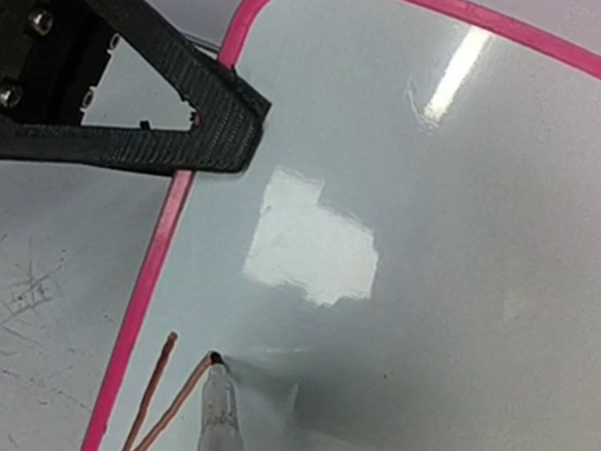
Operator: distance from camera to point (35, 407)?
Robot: 293mm, roughly.
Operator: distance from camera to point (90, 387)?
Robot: 311mm, roughly.
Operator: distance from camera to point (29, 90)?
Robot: 132mm, roughly.
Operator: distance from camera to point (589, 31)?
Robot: 468mm, roughly.
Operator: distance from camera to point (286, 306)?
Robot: 143mm, roughly.
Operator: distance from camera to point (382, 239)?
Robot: 138mm, roughly.
